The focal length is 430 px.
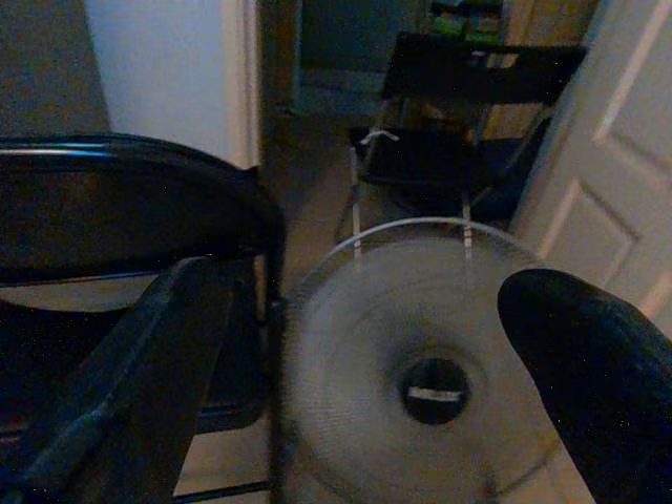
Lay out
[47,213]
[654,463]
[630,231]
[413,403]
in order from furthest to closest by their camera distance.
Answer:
[630,231], [413,403], [47,213], [654,463]

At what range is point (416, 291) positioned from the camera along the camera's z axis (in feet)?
1.827

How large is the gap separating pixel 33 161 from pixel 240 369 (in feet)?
1.162

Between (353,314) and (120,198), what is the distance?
0.329 meters

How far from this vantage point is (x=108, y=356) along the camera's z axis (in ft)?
0.205

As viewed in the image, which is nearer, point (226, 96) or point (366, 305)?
point (366, 305)

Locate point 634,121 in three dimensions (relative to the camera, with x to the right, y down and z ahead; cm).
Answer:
(49.4, -20.8, 70.1)

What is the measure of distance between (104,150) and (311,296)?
1.112 ft

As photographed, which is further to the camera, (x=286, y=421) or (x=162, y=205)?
(x=286, y=421)

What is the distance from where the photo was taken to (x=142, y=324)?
0.068 metres

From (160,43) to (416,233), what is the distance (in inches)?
25.82

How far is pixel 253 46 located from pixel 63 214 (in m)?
0.657

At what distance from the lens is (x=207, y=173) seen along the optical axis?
30.9cm

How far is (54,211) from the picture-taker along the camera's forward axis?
0.319 metres

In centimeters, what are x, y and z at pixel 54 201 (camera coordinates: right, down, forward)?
(-20.4, -3.3, 30.7)

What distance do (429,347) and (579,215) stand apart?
47.2 cm

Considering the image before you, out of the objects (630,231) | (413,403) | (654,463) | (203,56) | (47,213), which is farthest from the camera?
(203,56)

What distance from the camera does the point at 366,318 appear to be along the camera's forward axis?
1.833ft

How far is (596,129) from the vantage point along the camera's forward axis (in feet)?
2.579

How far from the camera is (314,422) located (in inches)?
22.50

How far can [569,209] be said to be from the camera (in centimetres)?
84.7

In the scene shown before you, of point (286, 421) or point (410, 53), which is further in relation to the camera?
point (410, 53)

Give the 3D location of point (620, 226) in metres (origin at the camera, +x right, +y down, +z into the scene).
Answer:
(0.472, -0.034, 0.705)
